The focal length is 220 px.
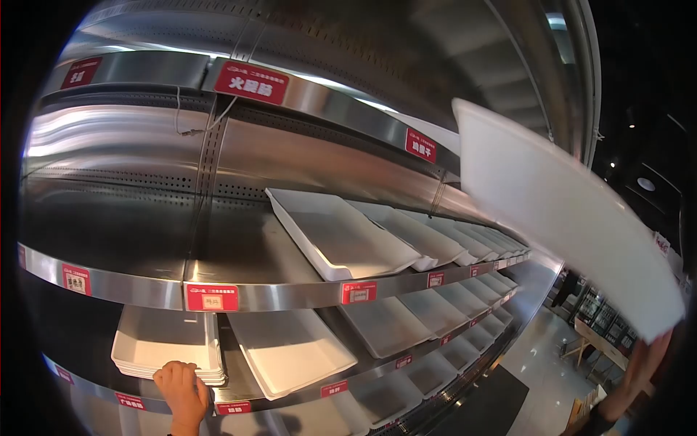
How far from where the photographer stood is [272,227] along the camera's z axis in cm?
56.1

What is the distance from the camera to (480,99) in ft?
3.221

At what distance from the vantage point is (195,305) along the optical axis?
0.775 ft

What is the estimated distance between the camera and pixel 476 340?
1.294 m

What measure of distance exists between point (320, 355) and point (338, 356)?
48 millimetres

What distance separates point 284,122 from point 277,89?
0.466m

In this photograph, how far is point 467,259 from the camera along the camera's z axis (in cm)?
68.5

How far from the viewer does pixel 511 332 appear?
56.20 inches

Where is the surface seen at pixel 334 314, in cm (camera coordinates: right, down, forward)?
(-8.4, 33.5, 77.6)

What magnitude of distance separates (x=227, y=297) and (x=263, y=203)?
455 mm

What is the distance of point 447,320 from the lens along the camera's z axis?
85.2 cm

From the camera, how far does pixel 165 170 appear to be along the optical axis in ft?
1.498

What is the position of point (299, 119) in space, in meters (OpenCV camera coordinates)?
(-0.184, -0.327, 0.635)

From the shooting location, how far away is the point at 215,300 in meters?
0.256

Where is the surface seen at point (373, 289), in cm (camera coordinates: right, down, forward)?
(3.1, 12.9, 42.3)
